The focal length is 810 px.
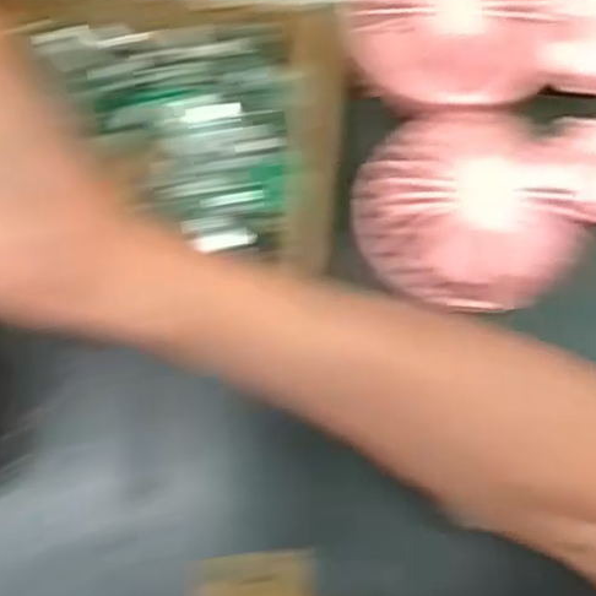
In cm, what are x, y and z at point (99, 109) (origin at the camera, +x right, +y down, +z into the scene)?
(-9.2, -8.8, 37.1)

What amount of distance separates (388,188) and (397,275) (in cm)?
3.9

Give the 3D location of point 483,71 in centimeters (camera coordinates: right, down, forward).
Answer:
(8.8, -10.8, 37.7)

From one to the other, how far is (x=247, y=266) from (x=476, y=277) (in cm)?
10.6

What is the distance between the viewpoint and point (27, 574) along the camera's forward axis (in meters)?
0.36

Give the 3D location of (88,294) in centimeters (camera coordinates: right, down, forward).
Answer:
(-6.3, -0.1, 24.4)

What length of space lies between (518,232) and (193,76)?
16.3 centimetres

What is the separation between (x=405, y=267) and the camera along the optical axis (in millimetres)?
356

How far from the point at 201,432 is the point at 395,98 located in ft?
0.59

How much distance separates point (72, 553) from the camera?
14.42 inches

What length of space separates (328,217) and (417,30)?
105 mm

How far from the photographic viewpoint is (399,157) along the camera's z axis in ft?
1.16

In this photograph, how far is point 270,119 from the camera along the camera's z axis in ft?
1.20

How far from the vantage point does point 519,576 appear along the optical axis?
38.4cm

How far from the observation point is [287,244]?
336mm

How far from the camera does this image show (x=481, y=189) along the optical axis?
0.35 metres

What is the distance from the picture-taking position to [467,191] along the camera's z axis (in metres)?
0.35
